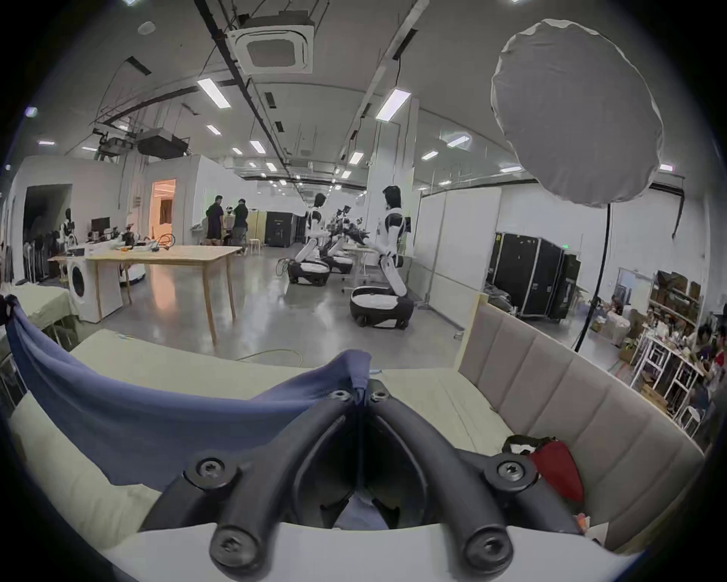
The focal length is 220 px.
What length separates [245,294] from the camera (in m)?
2.82

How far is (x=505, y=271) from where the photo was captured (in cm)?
343.3

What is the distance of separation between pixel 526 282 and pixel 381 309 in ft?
8.79

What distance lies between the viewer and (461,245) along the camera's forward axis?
251.8 centimetres

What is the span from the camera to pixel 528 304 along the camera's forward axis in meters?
2.99

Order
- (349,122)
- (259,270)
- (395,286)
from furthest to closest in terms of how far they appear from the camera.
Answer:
(349,122), (259,270), (395,286)

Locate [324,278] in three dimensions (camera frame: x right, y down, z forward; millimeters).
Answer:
(-660, -213, 3558)

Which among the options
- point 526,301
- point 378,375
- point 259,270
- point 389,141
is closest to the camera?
point 378,375

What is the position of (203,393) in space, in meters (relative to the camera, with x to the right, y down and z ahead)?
(-0.542, 0.347, 0.539)

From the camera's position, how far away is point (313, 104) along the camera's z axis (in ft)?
15.61

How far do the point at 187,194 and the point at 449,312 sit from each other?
7.32m

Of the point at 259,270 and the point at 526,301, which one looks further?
the point at 259,270

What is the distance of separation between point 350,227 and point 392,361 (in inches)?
50.26

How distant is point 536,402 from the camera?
46.1 cm

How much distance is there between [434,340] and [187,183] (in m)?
7.38

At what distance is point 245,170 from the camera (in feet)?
20.43

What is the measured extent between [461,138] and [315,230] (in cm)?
611.5

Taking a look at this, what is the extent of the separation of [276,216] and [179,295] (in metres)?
4.94

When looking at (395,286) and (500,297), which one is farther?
(500,297)

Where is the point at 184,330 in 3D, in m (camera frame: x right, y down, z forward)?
(-1.743, 0.385, 1.602)

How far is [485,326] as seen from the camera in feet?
2.54

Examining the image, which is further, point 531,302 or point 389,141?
point 389,141

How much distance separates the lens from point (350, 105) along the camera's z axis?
473.7cm
